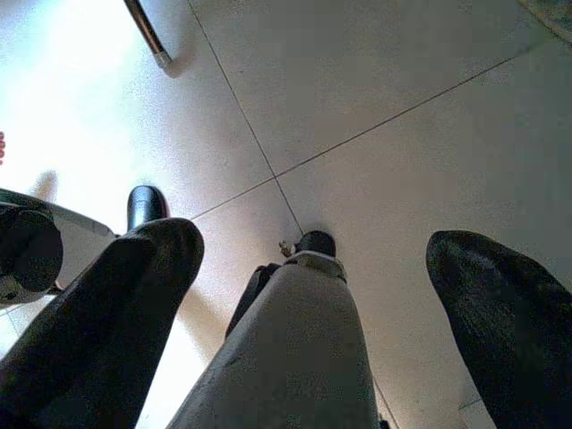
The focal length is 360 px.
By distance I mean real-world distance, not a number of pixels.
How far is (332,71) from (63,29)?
0.459m

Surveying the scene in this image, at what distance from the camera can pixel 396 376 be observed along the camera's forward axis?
583 millimetres

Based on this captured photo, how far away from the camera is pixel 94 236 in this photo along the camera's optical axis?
324 mm

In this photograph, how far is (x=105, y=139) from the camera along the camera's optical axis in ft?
2.015

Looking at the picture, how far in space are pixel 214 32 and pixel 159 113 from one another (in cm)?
16.2

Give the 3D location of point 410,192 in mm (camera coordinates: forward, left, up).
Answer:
(577, -198, 28)

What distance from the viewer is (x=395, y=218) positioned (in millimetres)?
580

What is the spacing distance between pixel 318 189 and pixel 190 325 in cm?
31.4

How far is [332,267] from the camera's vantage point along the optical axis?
0.391 metres

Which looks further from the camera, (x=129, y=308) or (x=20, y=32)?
(x=20, y=32)

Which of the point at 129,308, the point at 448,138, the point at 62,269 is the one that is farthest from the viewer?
the point at 448,138

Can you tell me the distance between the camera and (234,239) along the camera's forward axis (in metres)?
0.605

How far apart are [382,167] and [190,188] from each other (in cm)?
31.7

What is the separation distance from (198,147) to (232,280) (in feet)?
0.749

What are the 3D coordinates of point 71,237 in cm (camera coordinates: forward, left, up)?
(30.0, 17.9, -2.2)

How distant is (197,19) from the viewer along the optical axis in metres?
0.598

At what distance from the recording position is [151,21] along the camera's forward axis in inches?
23.60

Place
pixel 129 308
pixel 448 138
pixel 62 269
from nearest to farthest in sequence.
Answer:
1. pixel 129 308
2. pixel 62 269
3. pixel 448 138

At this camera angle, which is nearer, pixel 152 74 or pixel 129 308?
pixel 129 308

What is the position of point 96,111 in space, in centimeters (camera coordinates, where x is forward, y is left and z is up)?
(61.3, 32.4, 16.9)

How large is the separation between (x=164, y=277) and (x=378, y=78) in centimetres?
57.3

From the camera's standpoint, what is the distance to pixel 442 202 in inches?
22.55

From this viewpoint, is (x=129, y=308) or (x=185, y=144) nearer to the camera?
(x=129, y=308)
